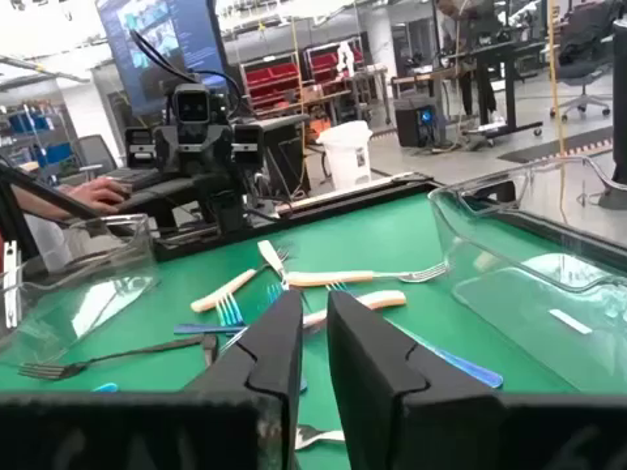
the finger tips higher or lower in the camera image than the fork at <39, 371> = higher
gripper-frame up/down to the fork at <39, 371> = down 24.1 cm
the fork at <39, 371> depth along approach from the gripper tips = 27.7 cm
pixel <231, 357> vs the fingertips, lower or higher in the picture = lower
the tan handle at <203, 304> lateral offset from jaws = left 8.8 cm
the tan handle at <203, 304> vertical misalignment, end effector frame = down 19.5 cm
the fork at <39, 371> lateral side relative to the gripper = left
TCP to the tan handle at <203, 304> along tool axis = 34.3 cm
